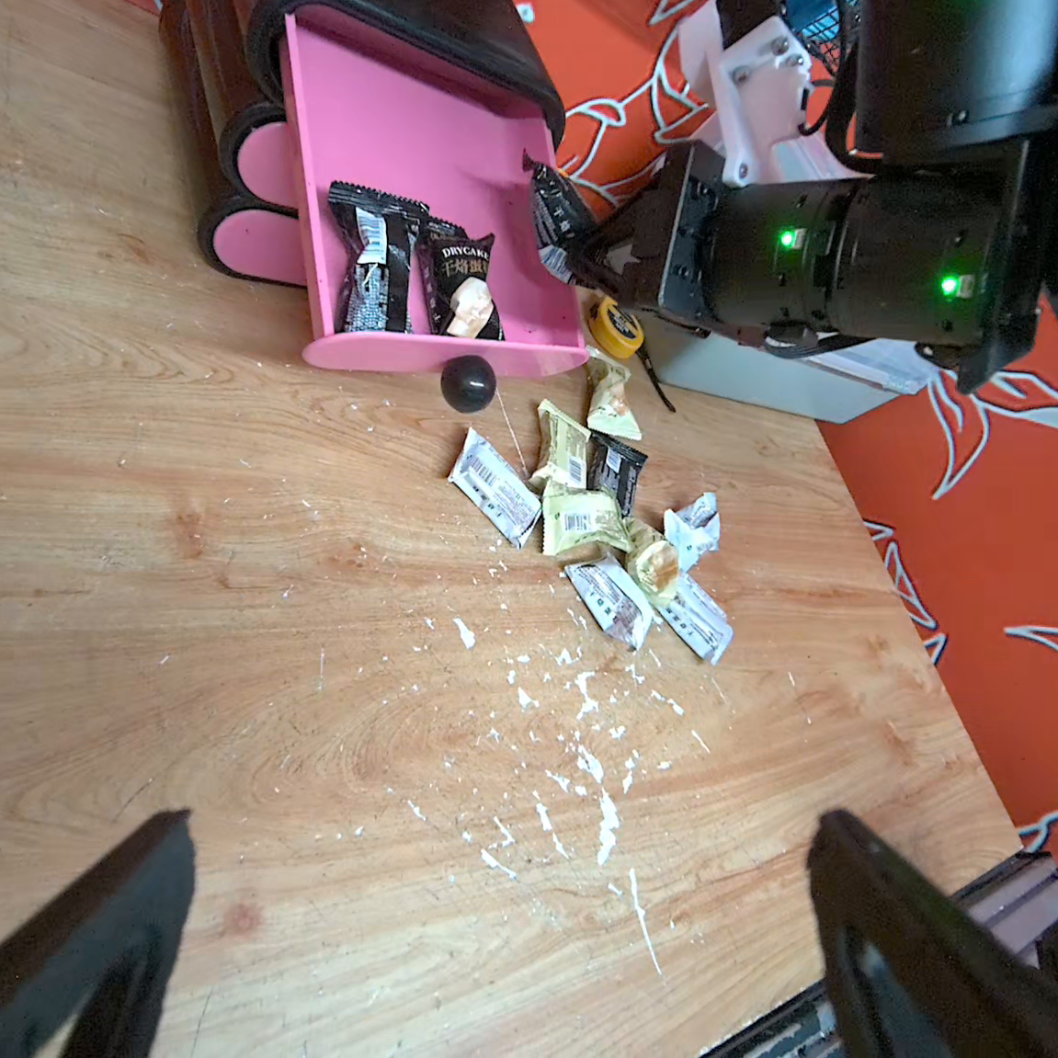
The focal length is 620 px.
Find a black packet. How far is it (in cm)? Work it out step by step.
Pixel: (383, 221)
Endpoints: (376, 330), (378, 190)
Span in pixels = √((378 - 376)² + (330 - 190)²) = 140 px
Real span ≈ 7.1 cm
Depth = focal length · real span / span in pixels = 620 · 7.1 / 140 = 31.4 cm
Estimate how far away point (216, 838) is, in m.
0.261
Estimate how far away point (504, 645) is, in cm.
38.9
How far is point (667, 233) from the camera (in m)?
0.273
